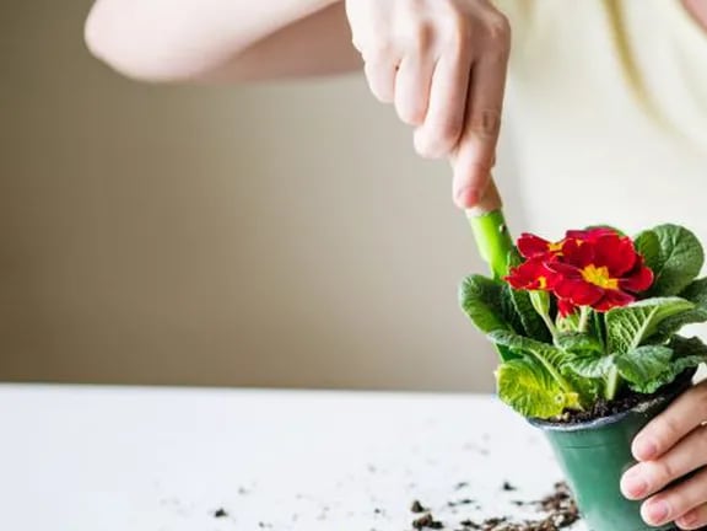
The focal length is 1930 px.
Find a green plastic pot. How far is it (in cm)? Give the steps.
Position in the image: (606, 462)
Edge pixels: (592, 530), (619, 413)
Size in pixels = sqrt((619 - 592)^2 + (530 - 413)^2) = 120 px
True size ≈ 7.3 cm
Distance from the camera = focal length * true size / size in pixels = 1930 * 7.3 / 120 = 117.4 cm
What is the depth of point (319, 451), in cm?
135.9
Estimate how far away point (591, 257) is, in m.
1.124
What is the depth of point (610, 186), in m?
1.541
